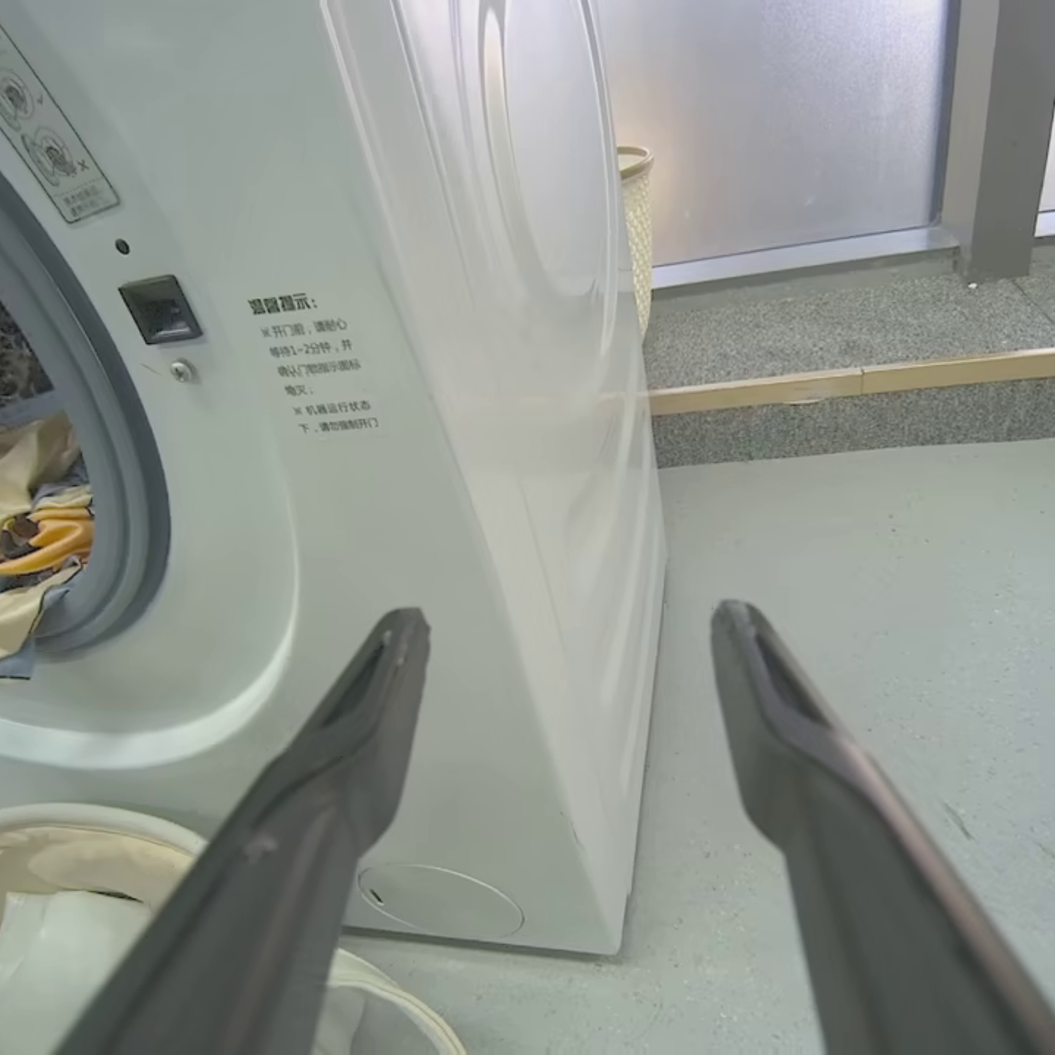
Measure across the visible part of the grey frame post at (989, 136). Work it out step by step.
Physical size ≈ 12.0 cm
Edge pixels: (949, 133), (1048, 142)
Size in pixels = sqrt((1048 - 949)^2 + (142 - 133)^2) = 99 px
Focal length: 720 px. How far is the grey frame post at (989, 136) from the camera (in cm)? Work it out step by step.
Depth = focal length * physical size / size in pixels = 720 * 12.0 / 99 = 87.3 cm
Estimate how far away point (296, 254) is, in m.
0.207
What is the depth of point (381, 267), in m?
0.206
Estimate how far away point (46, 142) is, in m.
0.214
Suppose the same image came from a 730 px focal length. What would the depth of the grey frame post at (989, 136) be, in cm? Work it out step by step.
Depth = focal length * physical size / size in pixels = 730 * 12.0 / 99 = 88.5 cm
